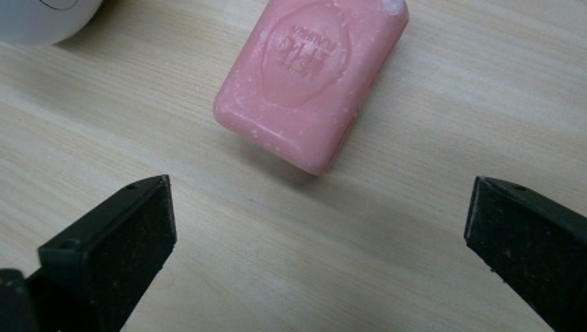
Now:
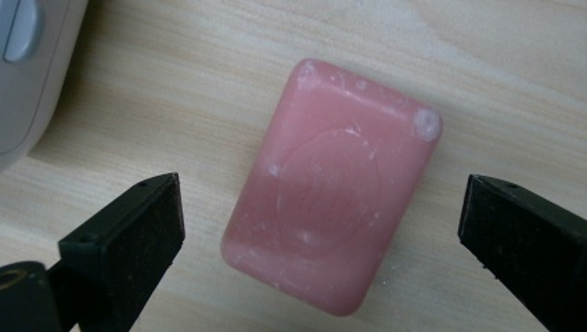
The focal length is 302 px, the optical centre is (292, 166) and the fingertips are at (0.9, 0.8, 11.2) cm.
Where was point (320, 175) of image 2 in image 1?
[300, 38]
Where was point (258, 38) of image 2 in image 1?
out of view
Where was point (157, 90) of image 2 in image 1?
[183, 4]
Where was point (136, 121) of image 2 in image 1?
[162, 27]
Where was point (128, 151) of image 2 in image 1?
[151, 51]
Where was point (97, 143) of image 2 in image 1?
[128, 44]
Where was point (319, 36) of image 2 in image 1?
out of view
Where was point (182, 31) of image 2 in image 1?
out of view
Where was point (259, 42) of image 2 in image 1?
out of view
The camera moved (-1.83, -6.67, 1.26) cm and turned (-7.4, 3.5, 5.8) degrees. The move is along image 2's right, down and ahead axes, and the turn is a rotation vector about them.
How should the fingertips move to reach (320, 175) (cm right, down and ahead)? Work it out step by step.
Same point in image 1: (300, 38)
Lens distortion: small
Corrected for the turn = (300, 38) rotated by (7.4, -3.5, -5.8) degrees = (266, -10)
Disparity in y = -10 − 175 = -185 px
Pixels from centre = -10 − 166 = -176 px
Depth = (focal length × move down − pixels from centre × move ahead) / disparity = (302 × (-6.67) − (-176) × 1.26) / (-185) = (-2014.34 − (-221.76)) / (-185) = -1792.58 / (-185) = 9.7 cm
Right of the camera = (x − centre x) × depth / focal length = (320 − 292) × 9.7 / 302 = 0.9 cm
Down from the camera = (y − centre y) × depth / focal length = (175 − 166) × 9.7 / 302 = 0.3 cm
Offset = (right, down, depth) − fingertips = (0.9, 0.3, 9.7) − (0.9, 0.8, 11.2) = (0.0, -0.5, -1.5) cm
Is that point where the fingertips would close? yes
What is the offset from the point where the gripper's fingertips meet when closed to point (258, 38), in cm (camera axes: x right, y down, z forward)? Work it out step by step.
Same point in image 1: out of view, so can't triangulate
Depth ≈ 12.6 cm
Right of the camera = (x − centre x) × depth / focal length = (258 − 292) × 12.6 / 302 = -1.4 cm
Down from the camera = (y − centre y) × depth / focal length = (38 − 166) × 12.6 / 302 = -5.3 cm
Offset = (right, down, depth) − fingertips = (-1.4, -5.3, 12.6) − (0.9, 0.8, 11.2) = (-2.3, -6.1, 1.4) cm
Is that point where the fingertips would close? no
